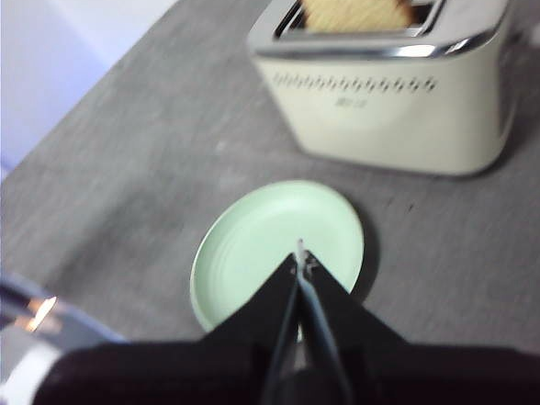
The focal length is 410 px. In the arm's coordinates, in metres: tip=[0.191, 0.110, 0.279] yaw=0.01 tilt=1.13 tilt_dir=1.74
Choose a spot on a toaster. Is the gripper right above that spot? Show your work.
Toaster: at (415, 97)
Going straight down, the gripper lands: below the image
Offset right in the image ~ 0.064 m
Offset up in the image ~ 0.228 m
Image right, in the arm's axes = (cos(yaw), sin(yaw)) = (cos(0.01), sin(0.01)) = (1.000, 0.010)
Image up, in the arm's axes = (-sin(yaw), cos(yaw)) = (-0.010, 1.000)
Move = offset right * image right + offset up * image up = 0.064 * (1.000, 0.010) + 0.228 * (-0.010, 1.000) = (0.062, 0.229) m
New position = tip + move = (0.191, 0.110) + (0.062, 0.229) = (0.253, 0.339) m
Distance to move = sqrt(0.062**2 + 0.229**2) = 0.237 m
Lined up (within 0.02 m)? 0.237 >= 0.02, so no
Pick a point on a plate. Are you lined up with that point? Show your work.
Plate: at (245, 244)
Going straight down, the gripper lands: below the image
Offset right in the image ~ -0.152 m
Offset up in the image ~ 0.203 m
Image right, in the arm's axes = (cos(yaw), sin(yaw)) = (cos(0.01), sin(0.01)) = (1.000, 0.010)
Image up, in the arm's axes = (-sin(yaw), cos(yaw)) = (-0.010, 1.000)
Move = offset right * image right + offset up * image up = -0.152 * (1.000, 0.010) + 0.203 * (-0.010, 1.000) = (-0.154, 0.201) m
New position = tip + move = (0.191, 0.110) + (-0.154, 0.201) = (0.037, 0.311) m
Distance to move = sqrt((-0.154)**2 + 0.201**2) = 0.253 m
Lined up (within 0.02 m)? 0.253 >= 0.02, so no
